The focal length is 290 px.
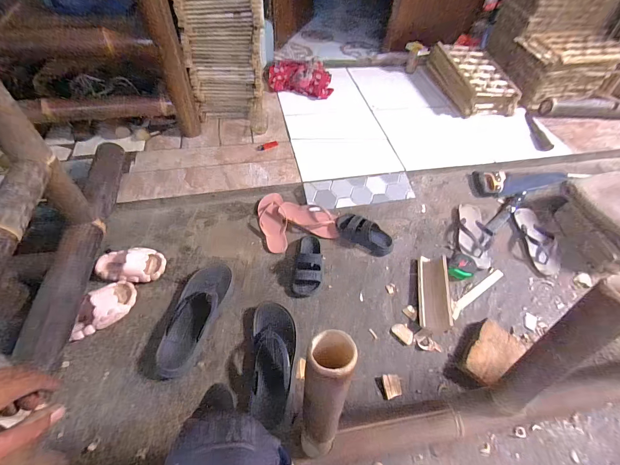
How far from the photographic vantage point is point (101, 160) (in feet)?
2.806

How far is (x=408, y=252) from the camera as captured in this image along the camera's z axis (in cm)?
92.6

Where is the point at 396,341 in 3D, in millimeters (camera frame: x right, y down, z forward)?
(231, 290, 762)

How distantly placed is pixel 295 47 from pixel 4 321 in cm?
152.5

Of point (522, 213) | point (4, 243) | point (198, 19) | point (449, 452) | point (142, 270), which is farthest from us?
point (522, 213)

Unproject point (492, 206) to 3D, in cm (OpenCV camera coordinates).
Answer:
(65.4, -9.3, 102.7)

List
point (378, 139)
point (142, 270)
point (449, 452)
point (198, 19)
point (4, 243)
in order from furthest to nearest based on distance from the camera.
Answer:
point (378, 139) > point (198, 19) > point (142, 270) > point (449, 452) > point (4, 243)

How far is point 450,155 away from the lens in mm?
1128

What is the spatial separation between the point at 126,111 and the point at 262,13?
0.695 metres

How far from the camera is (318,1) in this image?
5.272 ft

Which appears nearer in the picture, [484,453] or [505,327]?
[484,453]

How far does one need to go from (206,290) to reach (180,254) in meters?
0.169

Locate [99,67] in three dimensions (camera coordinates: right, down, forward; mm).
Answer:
(-778, -609, 1059)

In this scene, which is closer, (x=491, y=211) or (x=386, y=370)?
(x=386, y=370)

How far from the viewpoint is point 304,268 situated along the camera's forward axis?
2.681 feet

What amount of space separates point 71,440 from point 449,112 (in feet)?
5.301

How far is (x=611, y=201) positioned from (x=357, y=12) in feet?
4.625

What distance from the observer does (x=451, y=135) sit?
120.2 centimetres

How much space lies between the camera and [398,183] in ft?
3.375

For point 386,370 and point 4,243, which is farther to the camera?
point 386,370

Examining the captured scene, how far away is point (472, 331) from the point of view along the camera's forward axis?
2.491ft

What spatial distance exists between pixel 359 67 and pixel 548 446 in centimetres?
158.2

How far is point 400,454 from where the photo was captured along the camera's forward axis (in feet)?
2.022
